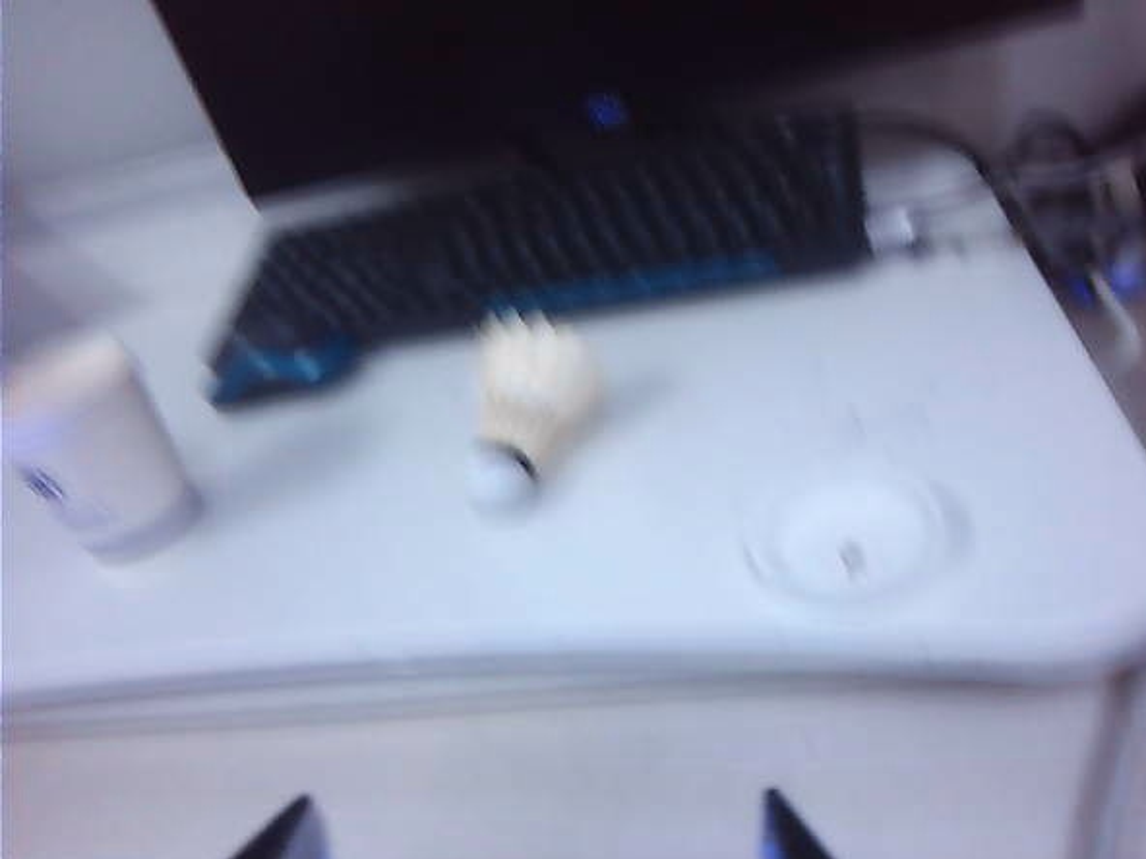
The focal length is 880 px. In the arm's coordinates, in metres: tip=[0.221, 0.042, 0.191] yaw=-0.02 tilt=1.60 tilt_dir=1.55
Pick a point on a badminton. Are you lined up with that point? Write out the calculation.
Badminton: pixel (527, 413)
Where the gripper would land if it went straight down: below the picture
Gap right in the picture ≈ -0.067 m
Gap up in the picture ≈ 0.290 m
Picture right, in the arm's axes = (cos(yaw), sin(yaw)) = (cos(-0.02), sin(-0.02)) = (1.000, -0.020)
Picture up, in the arm's axes = (-sin(yaw), cos(yaw)) = (0.020, 1.000)
Move = gap right · picture right + gap up · picture up = -0.067 · (1.000, -0.020) + 0.290 · (0.020, 1.000) = (-0.061, 0.291) m
Goal = tip + move = (0.221, 0.042) + (-0.061, 0.291) = (0.160, 0.333) m
Distance to move = √((-0.061)² + 0.291²) = 0.297 m
Lined up (within 0.02 m)? 0.297 ≥ 0.02, so no
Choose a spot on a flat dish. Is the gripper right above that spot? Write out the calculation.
Flat dish: pixel (848, 538)
Where the gripper would land if it went straight down: below the picture
Gap right in the picture ≈ 0.056 m
Gap up in the picture ≈ 0.200 m
Picture right, in the arm's axes = (cos(yaw), sin(yaw)) = (cos(-0.02), sin(-0.02)) = (1.000, -0.020)
Picture up, in the arm's axes = (-sin(yaw), cos(yaw)) = (0.020, 1.000)
Move = gap right · picture right + gap up · picture up = 0.056 · (1.000, -0.020) + 0.200 · (0.020, 1.000) = (0.060, 0.199) m
Goal = tip + move = (0.221, 0.042) + (0.060, 0.199) = (0.281, 0.241) m
Distance to move = √(0.060² + 0.199²) = 0.208 m
Lined up (within 0.02 m)? 0.208 ≥ 0.02, so no
